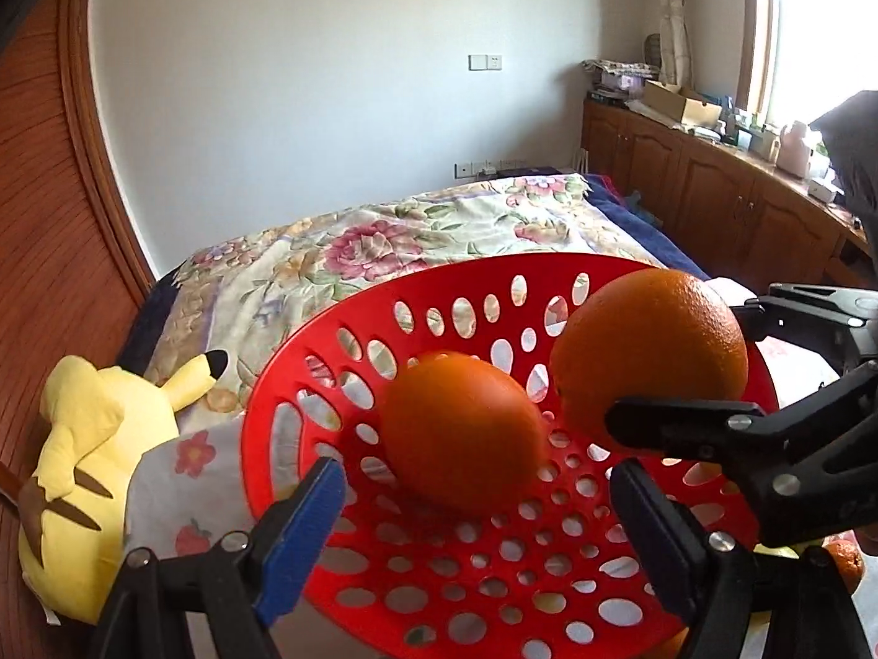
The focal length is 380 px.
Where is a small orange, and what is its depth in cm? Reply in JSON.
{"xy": [463, 434], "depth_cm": 16.7}
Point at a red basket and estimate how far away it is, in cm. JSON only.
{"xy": [532, 593], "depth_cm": 14.4}
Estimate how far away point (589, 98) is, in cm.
168.0
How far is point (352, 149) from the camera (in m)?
1.570
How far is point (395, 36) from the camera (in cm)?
122.5
